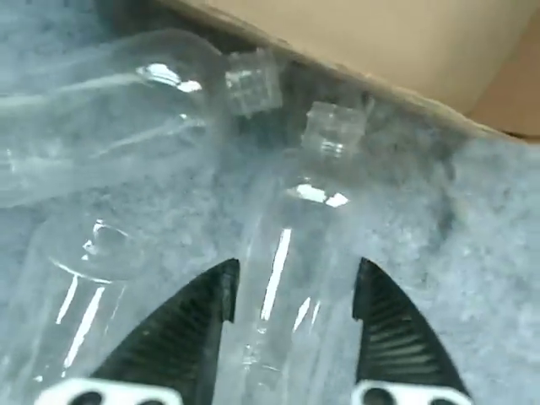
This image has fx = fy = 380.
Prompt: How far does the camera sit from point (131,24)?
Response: 122 millimeters.

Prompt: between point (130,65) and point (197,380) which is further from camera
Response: Point (130,65).

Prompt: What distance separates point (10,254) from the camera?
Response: 149 millimeters.

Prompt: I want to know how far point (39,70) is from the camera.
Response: 128 millimeters.

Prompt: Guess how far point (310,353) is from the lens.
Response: 155 millimeters.

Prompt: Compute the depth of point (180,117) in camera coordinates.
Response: 131 millimeters.

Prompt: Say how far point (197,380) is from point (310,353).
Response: 84 millimeters.

